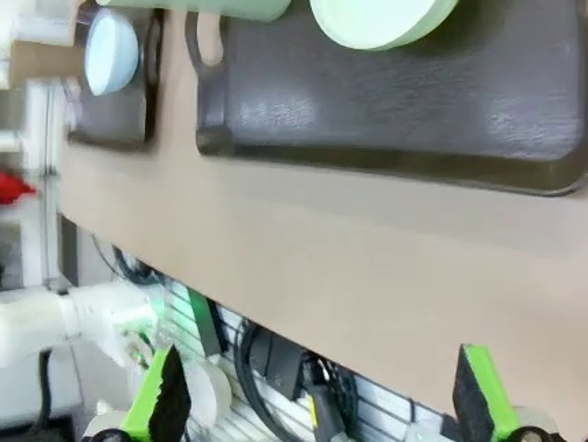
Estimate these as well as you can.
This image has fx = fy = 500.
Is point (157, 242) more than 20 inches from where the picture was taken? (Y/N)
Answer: Y.
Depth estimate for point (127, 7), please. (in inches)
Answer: About 27.4 inches.
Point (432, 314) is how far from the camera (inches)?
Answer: About 13.1 inches.
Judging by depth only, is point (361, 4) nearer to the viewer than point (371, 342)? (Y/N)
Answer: Y.
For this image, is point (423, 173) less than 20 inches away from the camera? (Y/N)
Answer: Y.
